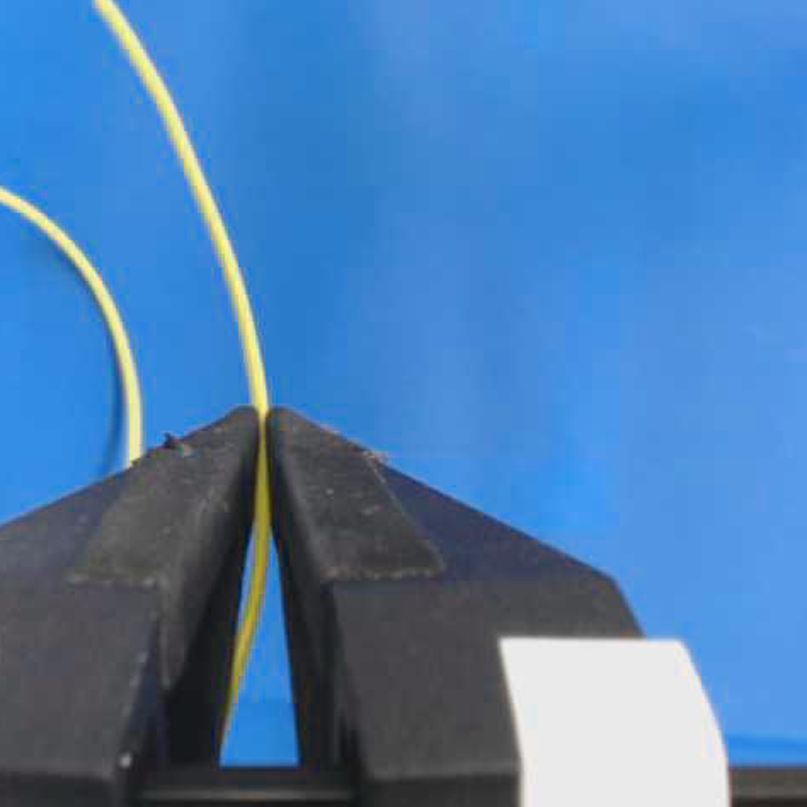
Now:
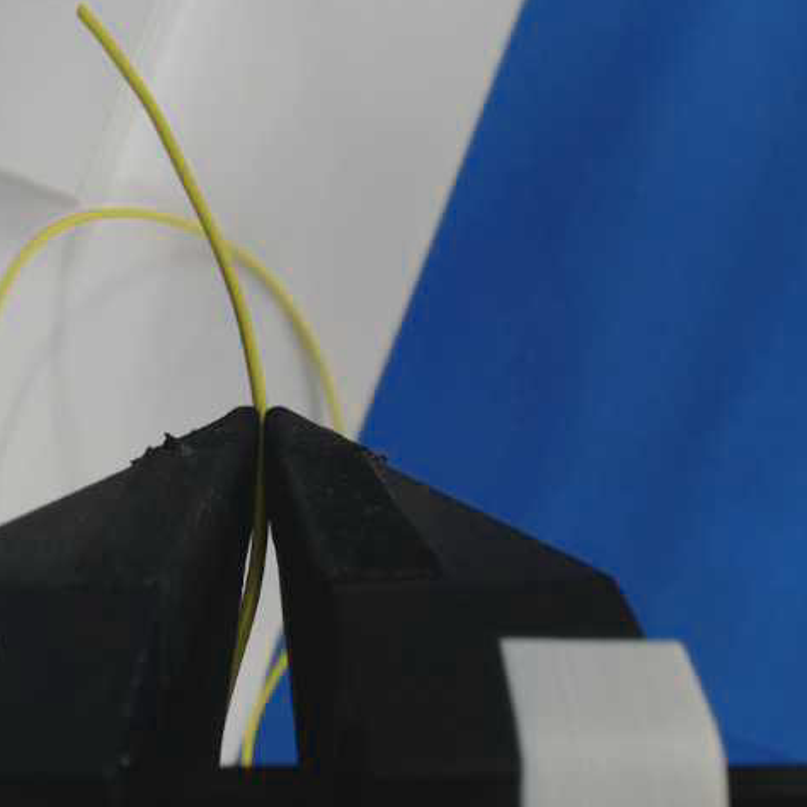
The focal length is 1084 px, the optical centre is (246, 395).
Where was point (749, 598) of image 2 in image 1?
hidden
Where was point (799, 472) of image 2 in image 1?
[429, 366]
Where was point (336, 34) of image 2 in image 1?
out of view
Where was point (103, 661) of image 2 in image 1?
on the gripper
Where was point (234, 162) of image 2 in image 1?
out of view
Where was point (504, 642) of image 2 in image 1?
on the gripper
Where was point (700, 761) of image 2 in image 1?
on the gripper
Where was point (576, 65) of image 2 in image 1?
out of view
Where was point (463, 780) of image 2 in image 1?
on the gripper
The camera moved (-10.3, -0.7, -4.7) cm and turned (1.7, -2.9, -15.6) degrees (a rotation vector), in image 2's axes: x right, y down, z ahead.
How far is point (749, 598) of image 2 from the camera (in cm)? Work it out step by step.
In image 1: hidden, so can't triangulate
Depth ≈ 31.6 cm
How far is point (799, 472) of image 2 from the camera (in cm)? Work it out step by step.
In image 1: (429, 366)
Lens distortion: small
Corrected for the turn = (429, 366) rotated by (-1.7, 2.9, 15.6) degrees = (482, 456)
Parallax in x = 482 − 799 = -317 px
Pixels from centre = 482 − 246 = 236 px
Depth = (focal length × move right − pixels from centre × move ahead) ÷ parallax = (1084 × (-10.3) − 236 × (-4.7)) ÷ (-317) = (-11165.2 − (-1109.2)) ÷ (-317) = -10056 ÷ (-317) = 31.7 cm
